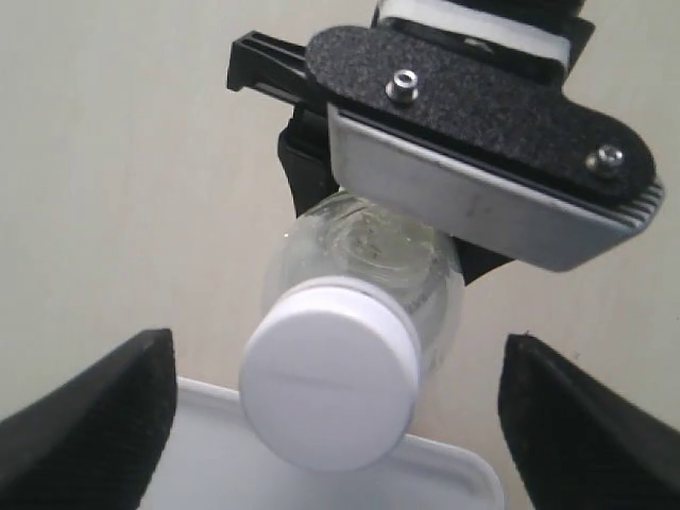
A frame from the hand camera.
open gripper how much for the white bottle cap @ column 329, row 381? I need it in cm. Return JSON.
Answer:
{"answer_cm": 4.0}
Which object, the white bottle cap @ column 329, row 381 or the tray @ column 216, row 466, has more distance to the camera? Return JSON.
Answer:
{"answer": "tray"}
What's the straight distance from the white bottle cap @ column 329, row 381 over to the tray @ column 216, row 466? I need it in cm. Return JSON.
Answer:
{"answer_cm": 28.2}
